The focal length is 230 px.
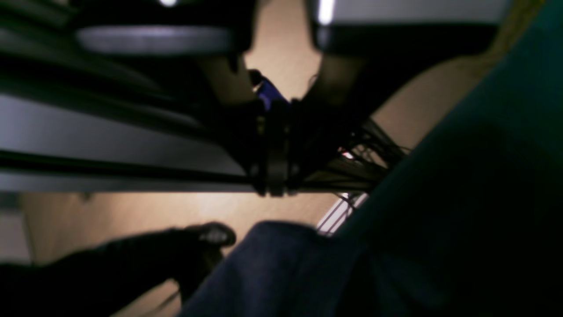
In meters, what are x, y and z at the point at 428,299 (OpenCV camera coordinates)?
(0.059, 0.057, 0.096)

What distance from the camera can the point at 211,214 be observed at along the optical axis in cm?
117.2

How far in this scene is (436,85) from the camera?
0.708 meters

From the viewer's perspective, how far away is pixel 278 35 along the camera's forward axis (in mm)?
1026

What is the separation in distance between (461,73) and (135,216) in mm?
1708

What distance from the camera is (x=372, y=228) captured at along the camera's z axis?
0.404 feet

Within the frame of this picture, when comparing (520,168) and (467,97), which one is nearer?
(520,168)

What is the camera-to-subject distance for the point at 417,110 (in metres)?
0.721

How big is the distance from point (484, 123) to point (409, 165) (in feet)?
0.119

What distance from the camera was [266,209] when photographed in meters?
1.017

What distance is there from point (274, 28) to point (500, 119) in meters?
1.091

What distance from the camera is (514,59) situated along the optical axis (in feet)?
0.375

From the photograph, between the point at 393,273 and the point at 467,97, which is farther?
the point at 467,97

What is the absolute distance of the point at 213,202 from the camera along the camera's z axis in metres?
1.174

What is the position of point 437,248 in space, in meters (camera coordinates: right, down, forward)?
(0.071, 0.041, 0.107)

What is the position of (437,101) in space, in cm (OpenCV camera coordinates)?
(46.5, -16.5, 69.9)

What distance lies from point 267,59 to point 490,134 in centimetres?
104.0

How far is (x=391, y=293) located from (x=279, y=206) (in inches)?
35.72

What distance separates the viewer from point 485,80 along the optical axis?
12.2 cm
